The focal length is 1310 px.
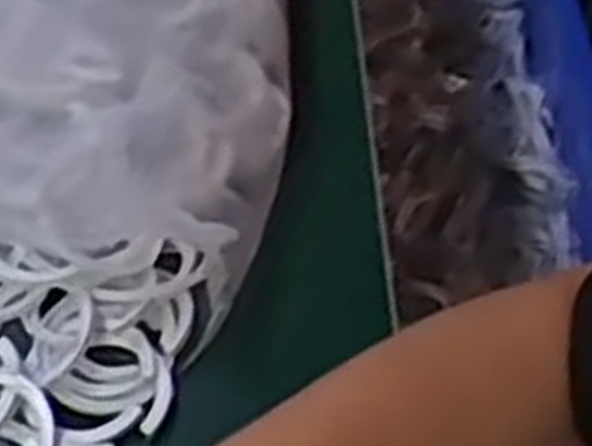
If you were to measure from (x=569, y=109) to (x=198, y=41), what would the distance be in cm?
48.5

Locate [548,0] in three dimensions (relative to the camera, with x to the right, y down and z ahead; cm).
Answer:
(19.9, -17.5, 102.1)

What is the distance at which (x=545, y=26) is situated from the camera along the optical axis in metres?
1.01

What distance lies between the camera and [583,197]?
926 mm

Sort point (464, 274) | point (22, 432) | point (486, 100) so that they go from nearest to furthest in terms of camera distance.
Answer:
point (22, 432) < point (464, 274) < point (486, 100)

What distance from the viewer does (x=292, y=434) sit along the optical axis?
0.41 meters

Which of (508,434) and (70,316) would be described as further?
(70,316)

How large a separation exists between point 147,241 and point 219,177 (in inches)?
2.07

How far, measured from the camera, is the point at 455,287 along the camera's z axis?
885mm

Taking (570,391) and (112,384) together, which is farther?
(112,384)

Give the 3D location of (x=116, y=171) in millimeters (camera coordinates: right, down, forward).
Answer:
(-68, -20, 504)

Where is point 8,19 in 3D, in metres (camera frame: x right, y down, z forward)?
(-0.116, -0.082, 0.538)

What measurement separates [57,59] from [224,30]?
0.07m

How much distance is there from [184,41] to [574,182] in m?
0.46

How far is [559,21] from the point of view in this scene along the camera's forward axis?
1.01 metres

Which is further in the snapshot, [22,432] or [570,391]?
[22,432]

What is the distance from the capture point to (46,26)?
540 millimetres

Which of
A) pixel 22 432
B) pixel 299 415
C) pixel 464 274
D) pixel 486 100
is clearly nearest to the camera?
pixel 299 415

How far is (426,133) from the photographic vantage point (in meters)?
0.96

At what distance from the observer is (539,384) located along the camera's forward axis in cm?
43.5

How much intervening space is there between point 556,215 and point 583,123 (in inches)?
3.24

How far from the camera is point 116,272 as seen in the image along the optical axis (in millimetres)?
500

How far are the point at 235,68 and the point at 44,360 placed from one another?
149 millimetres
